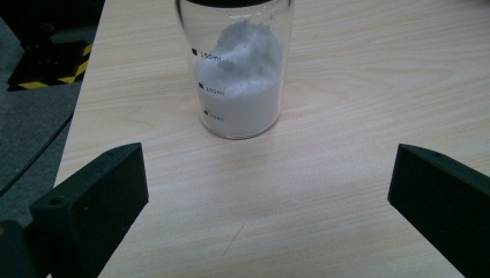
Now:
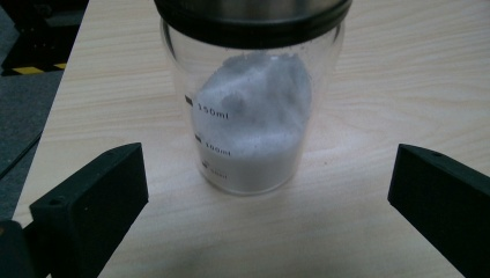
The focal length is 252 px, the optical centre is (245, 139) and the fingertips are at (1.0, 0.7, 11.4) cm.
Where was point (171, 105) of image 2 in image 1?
[179, 81]
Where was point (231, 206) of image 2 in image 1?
[227, 147]
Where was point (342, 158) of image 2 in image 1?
[314, 111]
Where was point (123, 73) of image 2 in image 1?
[136, 61]
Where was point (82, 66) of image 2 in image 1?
[103, 57]
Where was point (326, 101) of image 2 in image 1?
[301, 73]
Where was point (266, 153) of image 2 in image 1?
[249, 93]
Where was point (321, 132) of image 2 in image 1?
[297, 95]
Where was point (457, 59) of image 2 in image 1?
[409, 40]
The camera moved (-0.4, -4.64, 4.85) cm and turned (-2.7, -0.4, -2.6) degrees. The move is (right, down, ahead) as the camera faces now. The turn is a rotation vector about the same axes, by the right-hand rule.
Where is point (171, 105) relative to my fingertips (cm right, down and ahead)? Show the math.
Same point in image 1: (179, 81)
Lens distortion: small
Corrected for the turn = (179, 81) rotated by (2.7, 0.4, 2.6) degrees = (183, 66)
Parallax in y = 66 − 105 = -39 px
Pixels from centre = 66 − 139 = -73 px
Depth = (focal length × move down − pixels from centre × move ahead) ÷ parallax = (252 × (-4.64) − (-73) × 4.85) ÷ (-39) = (-1169.28 − (-354.05)) ÷ (-39) = -815.23 ÷ (-39) = 20.9 cm
Right of the camera = (x − centre x) × depth ÷ focal length = (171 − 245) × 20.9 ÷ 252 = -6.1 cm
Down from the camera = (y − centre y) × depth ÷ focal length = (105 − 139) × 20.9 ÷ 252 = -2.8 cm
Offset = (right, down, depth) − fingertips = (-6.1, -2.8, 20.9) − (1.0, 0.7, 11.4) = (-7.1, -3.5, 9.5) cm
Between the fingers? no
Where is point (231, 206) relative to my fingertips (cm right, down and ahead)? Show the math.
Same point in image 1: (227, 147)
Lens distortion: small
Corrected for the turn = (227, 147) rotated by (2.7, 0.4, 2.6) degrees = (229, 134)
Parallax in y = 134 − 206 = -72 px
Pixels from centre = 134 − 139 = -5 px
Depth = (focal length × move down − pixels from centre × move ahead) ÷ parallax = (252 × (-4.64) − (-5) × 4.85) ÷ (-72) = (-1169.28 − (-24.25)) ÷ (-72) = -1145.03 ÷ (-72) = 15.9 cm
Right of the camera = (x − centre x) × depth ÷ focal length = (231 − 245) × 15.9 ÷ 252 = -0.9 cm
Down from the camera = (y − centre y) × depth ÷ focal length = (206 − 139) × 15.9 ÷ 252 = 4.2 cm
Offset = (right, down, depth) − fingertips = (-0.9, 4.2, 15.9) − (1.0, 0.7, 11.4) = (-1.9, 3.5, 4.5) cm
Between the fingers? no
